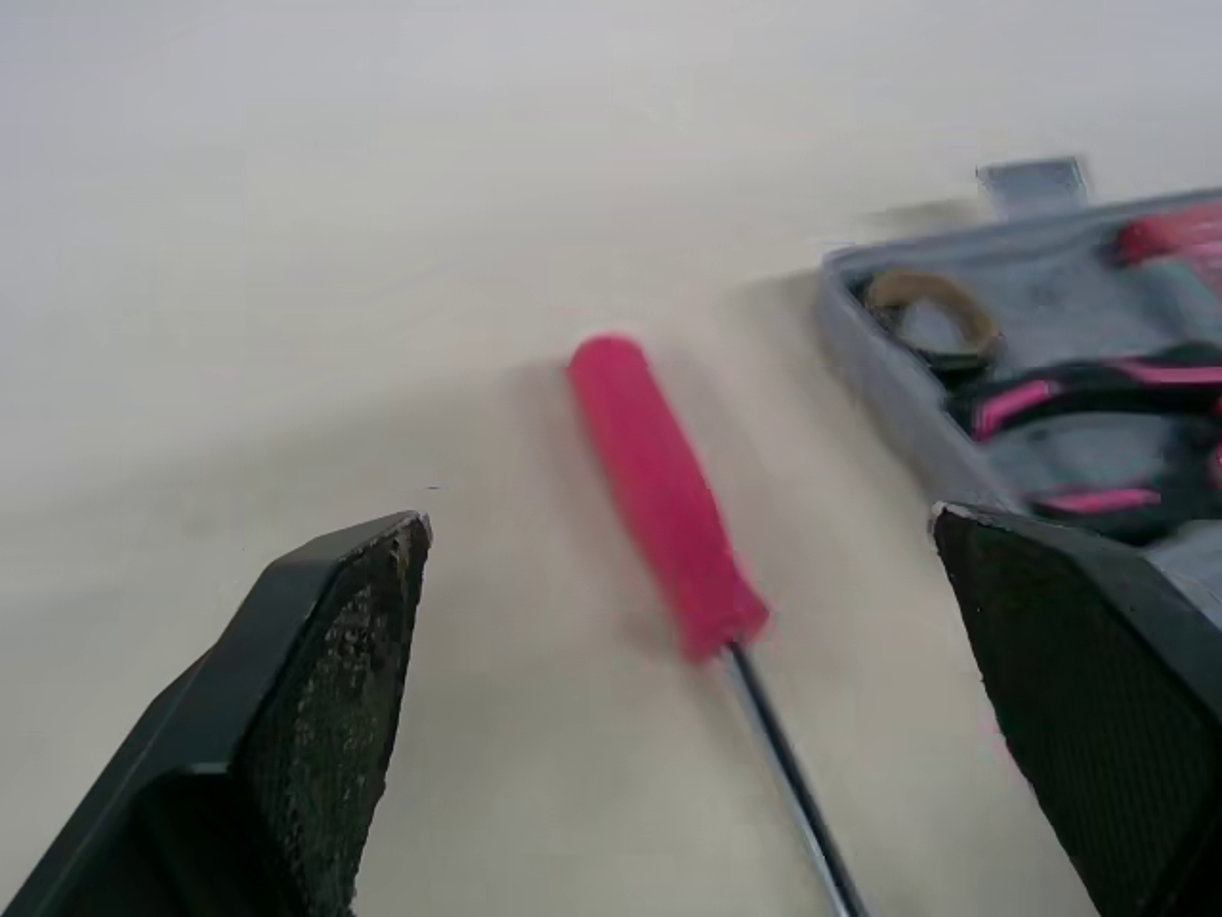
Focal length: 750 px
[request] Grasp planning: width of the red handle seen at column 663, row 493?
[reply] Edge to edge, the red handle seen at column 663, row 493 spans 2.2 centimetres.
[request] How much distance separates the camera from the red handle seen at column 663, row 493?
[reply] The camera sees the red handle seen at column 663, row 493 at a depth of 17.2 centimetres.
